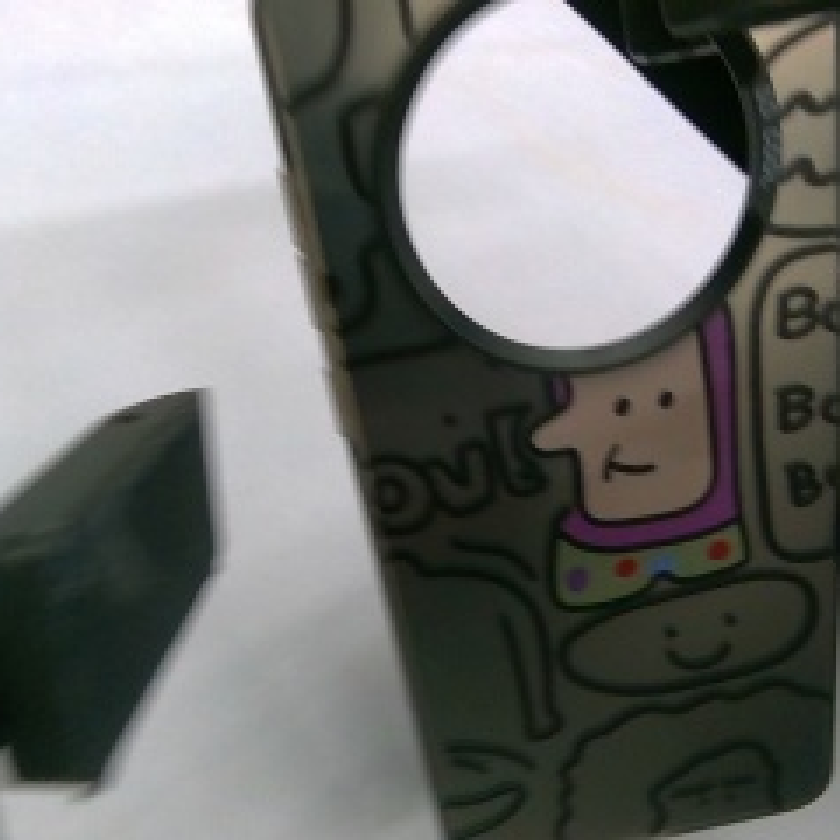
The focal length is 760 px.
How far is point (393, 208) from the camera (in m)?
0.10
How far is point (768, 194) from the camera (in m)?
0.11
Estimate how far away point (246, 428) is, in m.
0.22
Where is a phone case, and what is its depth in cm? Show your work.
Location: (596, 481)
Edges: (340, 420), (837, 412)
Size in the image = sqrt((837 - 340)**2 + (420 - 412)**2) = 497 px
True size ~ 7.9 cm
Depth = focal length * true size / size in the image = 760 * 7.9 / 497 = 12.1 cm
